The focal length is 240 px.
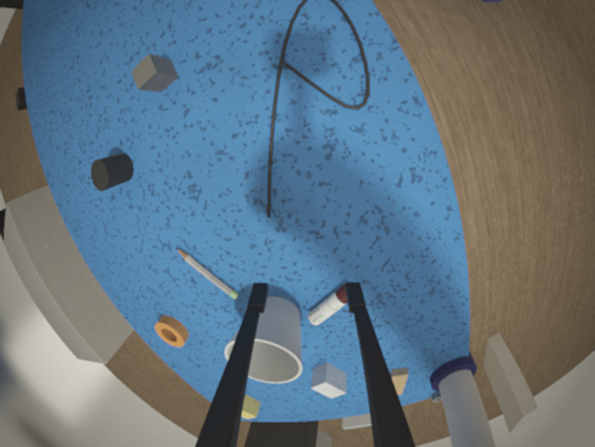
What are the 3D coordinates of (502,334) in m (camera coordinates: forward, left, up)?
(1.248, -1.630, -0.884)

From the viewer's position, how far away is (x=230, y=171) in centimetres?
22.8

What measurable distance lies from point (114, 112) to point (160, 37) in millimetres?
109

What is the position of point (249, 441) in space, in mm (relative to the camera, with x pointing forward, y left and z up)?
(1020, 298, -1355)

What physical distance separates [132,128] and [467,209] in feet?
4.206

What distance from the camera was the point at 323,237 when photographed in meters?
0.241

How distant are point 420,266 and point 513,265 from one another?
4.798 ft

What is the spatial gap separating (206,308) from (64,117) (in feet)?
1.281

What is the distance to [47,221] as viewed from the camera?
1.989 feet

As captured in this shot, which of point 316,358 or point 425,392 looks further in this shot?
point 425,392

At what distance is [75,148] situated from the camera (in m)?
0.242

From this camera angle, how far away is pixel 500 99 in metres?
0.735

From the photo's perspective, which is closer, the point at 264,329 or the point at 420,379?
the point at 264,329

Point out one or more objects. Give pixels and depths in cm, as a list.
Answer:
- cup (278,333): 21.6 cm
- pencil (208,275): 27.3 cm
- battery (328,306): 25.4 cm
- cylinder (112,171): 20.5 cm
- block (154,74): 16.1 cm

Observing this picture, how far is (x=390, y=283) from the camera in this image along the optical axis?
25.2 cm

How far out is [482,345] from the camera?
51.45 inches

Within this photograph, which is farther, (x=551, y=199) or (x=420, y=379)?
(x=551, y=199)

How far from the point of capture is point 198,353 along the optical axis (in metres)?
0.362
